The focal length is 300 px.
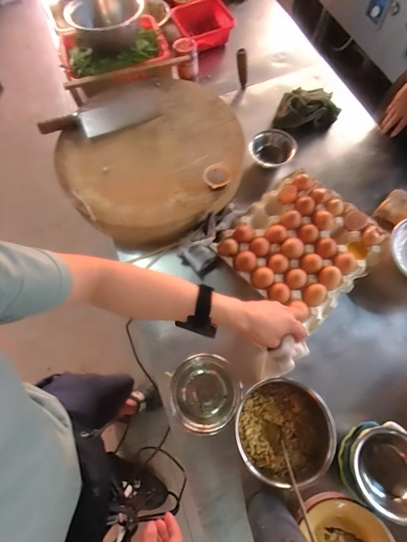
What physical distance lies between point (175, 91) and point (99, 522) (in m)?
0.99

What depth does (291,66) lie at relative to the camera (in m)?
1.05

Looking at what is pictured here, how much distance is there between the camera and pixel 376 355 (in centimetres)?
63.5

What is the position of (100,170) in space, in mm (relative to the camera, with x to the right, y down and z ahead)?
(-250, -245, 718)

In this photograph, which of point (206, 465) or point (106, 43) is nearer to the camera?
point (206, 465)

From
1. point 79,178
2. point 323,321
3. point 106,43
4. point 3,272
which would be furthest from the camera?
point 106,43

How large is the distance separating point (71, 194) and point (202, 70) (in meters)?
0.73

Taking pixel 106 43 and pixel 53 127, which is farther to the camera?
pixel 106 43

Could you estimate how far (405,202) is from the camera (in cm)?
74.1

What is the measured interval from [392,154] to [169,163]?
0.65 m

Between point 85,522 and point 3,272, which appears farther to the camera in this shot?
point 85,522

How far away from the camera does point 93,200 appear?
68.5 centimetres

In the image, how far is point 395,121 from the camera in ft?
3.14

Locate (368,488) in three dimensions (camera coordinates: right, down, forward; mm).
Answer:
(249, 328, 445)

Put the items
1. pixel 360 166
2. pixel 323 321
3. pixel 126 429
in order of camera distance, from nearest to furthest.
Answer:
pixel 323 321 < pixel 360 166 < pixel 126 429

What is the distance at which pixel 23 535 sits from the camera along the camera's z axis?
28.2 centimetres

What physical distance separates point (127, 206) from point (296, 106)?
0.56 meters

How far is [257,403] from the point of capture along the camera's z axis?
1.723 feet

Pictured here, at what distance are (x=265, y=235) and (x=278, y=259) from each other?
0.08 meters

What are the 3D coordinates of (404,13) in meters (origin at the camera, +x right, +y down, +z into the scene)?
(1.089, -1.397, 1.602)

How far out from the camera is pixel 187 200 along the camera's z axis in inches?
26.38

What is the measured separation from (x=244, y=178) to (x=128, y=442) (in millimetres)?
1102

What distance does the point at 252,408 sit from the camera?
52.3 cm
